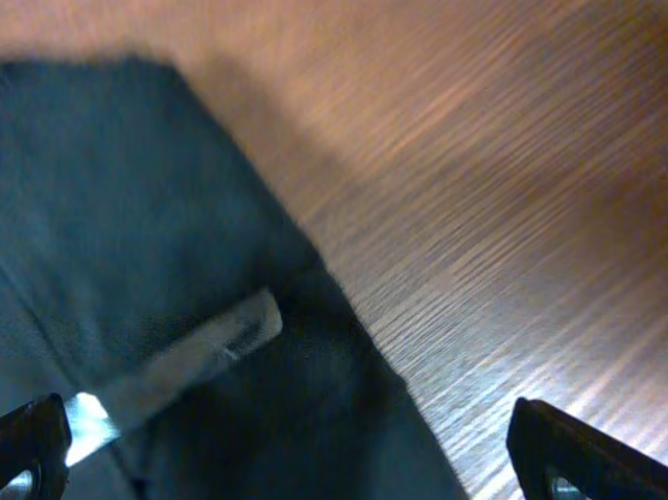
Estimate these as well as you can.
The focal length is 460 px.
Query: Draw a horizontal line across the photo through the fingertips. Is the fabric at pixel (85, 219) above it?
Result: yes
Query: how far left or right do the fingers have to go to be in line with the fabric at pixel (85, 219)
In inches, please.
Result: 3.1 inches left
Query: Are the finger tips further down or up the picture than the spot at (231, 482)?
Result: up
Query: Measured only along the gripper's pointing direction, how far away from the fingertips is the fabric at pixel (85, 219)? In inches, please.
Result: 3.3 inches
